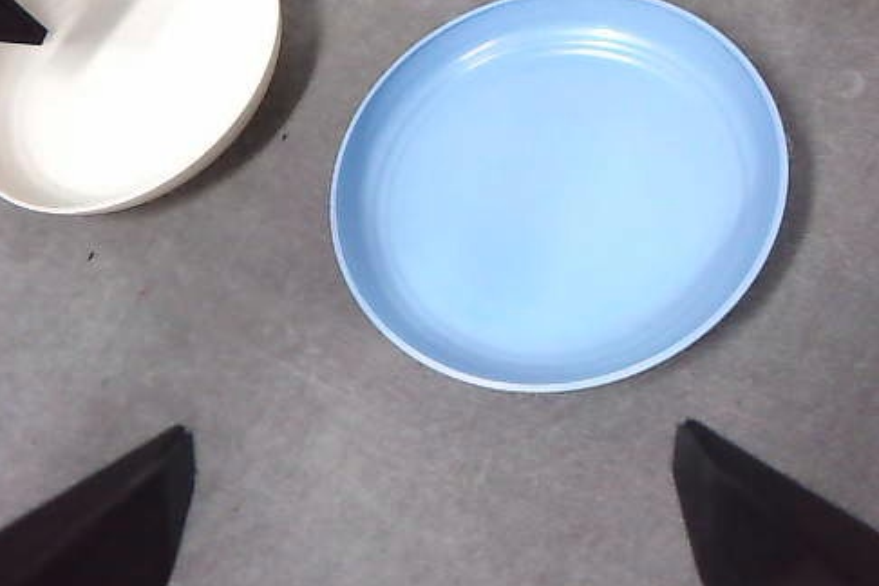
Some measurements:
Say someone nudges the white plate near <123, 56> straight away from the middle of the picture. Would it slide left or right?

left

If a pan meant to centre the white plate near <123, 56> went the wrong way, which edge of the view would the white plate near <123, 56> drift toward, left or right?

left

